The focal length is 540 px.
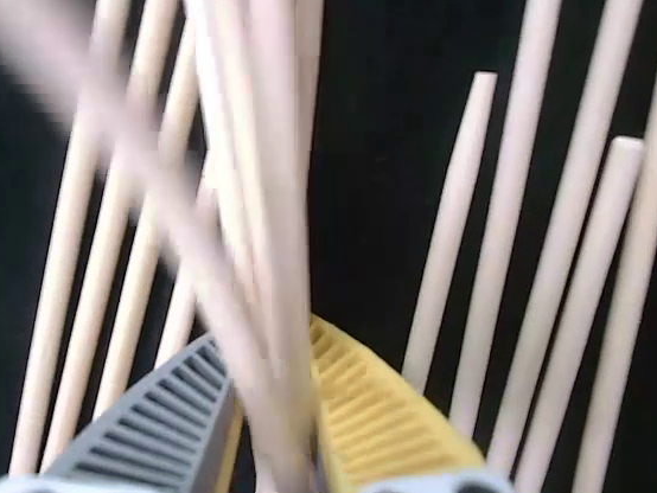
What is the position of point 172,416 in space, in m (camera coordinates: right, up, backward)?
(-0.028, -0.030, -0.094)

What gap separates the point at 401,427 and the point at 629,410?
0.203 feet

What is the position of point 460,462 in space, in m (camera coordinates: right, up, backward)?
(0.021, -0.034, -0.088)

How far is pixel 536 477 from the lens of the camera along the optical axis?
0.426 feet

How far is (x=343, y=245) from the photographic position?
0.404 feet

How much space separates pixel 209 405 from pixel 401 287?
0.167 ft

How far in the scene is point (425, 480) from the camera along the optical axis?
0.080 meters

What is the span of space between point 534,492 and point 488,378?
30 millimetres

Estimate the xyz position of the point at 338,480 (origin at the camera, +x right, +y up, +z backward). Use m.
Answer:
(0.002, -0.037, -0.086)

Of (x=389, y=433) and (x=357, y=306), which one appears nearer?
(x=389, y=433)

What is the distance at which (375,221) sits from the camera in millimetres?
121

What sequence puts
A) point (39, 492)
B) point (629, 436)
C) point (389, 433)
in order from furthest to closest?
point (629, 436) > point (389, 433) > point (39, 492)

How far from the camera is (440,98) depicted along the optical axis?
0.113 m

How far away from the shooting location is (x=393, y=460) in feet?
0.293

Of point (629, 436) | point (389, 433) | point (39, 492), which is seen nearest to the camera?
point (39, 492)

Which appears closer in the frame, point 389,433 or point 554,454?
point 389,433

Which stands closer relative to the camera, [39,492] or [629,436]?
[39,492]

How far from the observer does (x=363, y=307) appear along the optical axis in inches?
4.99

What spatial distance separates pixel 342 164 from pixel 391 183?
0.038 ft

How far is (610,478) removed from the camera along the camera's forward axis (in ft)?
0.427

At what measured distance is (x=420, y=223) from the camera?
120mm
